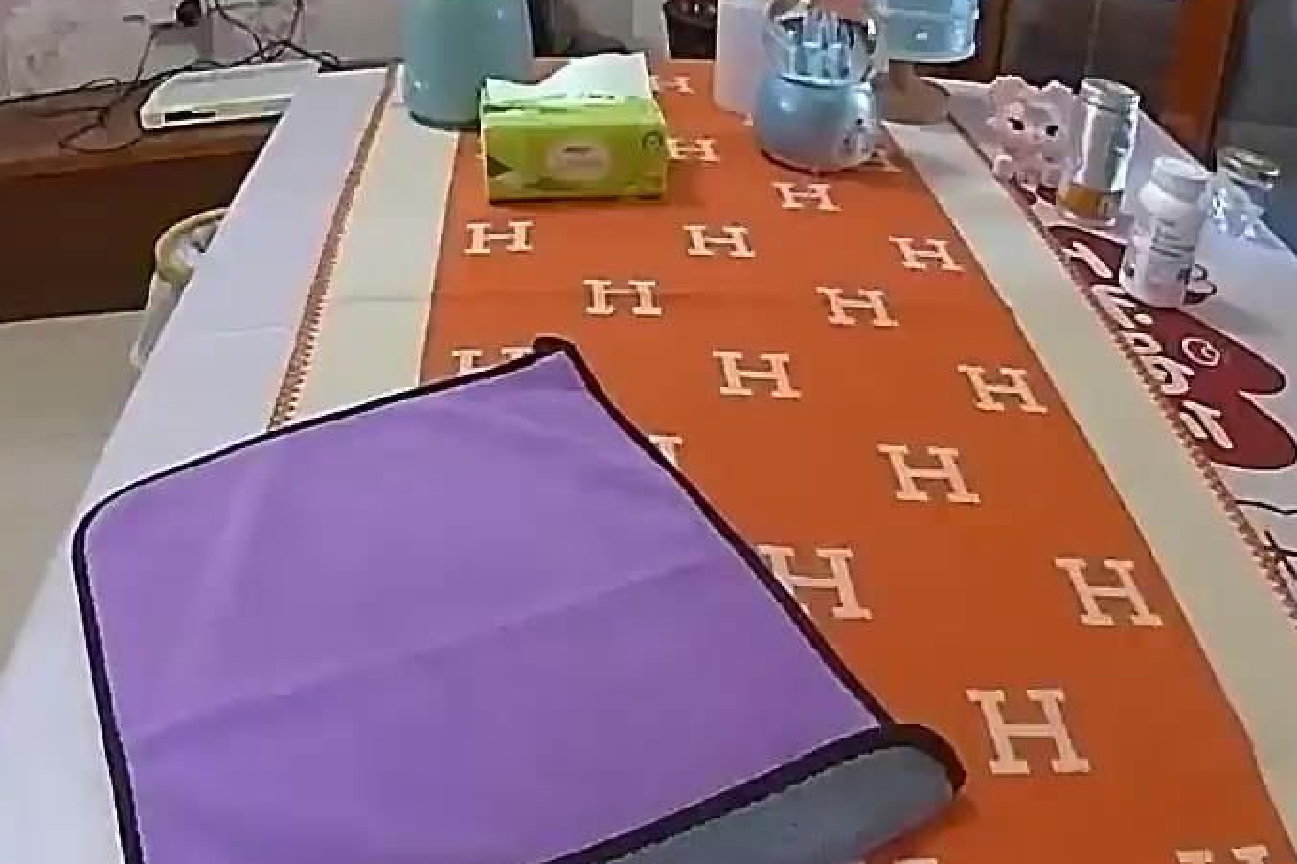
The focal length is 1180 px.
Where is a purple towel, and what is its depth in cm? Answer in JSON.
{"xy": [451, 661], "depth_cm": 49.0}
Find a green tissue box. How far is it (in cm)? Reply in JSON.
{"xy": [575, 138], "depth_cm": 80.3}
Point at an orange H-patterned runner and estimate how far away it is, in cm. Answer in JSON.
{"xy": [891, 834], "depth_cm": 41.2}
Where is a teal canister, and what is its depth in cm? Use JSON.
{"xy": [470, 39], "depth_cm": 90.4}
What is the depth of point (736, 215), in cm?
81.8
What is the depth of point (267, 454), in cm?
59.9
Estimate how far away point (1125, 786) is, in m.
0.429
